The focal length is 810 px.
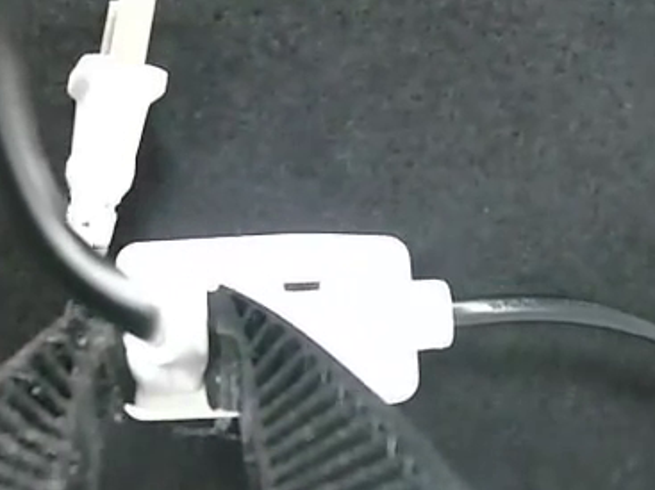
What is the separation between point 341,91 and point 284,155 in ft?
0.055

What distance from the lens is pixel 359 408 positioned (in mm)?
102

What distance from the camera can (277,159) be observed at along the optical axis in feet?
0.504

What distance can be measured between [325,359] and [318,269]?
28 mm

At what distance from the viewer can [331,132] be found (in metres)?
0.156

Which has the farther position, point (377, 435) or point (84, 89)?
point (84, 89)

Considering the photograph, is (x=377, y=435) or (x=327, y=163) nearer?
(x=377, y=435)

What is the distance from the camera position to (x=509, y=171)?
16.1cm

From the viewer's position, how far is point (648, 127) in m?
0.167

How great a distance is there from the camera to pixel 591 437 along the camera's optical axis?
161 millimetres

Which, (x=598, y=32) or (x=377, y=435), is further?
(x=598, y=32)

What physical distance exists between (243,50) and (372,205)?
3.9 centimetres

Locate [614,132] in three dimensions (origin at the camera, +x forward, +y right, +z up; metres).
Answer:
(0.166, 0.055, 0.022)

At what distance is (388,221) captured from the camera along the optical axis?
0.513ft

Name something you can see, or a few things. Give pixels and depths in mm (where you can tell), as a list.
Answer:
- white outlet socket (325,302): 135 mm
- black cord (630,326)

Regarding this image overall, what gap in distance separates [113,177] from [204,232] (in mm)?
24

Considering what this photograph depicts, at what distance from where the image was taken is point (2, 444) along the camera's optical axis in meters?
0.091

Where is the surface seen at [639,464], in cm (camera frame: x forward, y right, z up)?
(16.2, 5.7, -4.1)
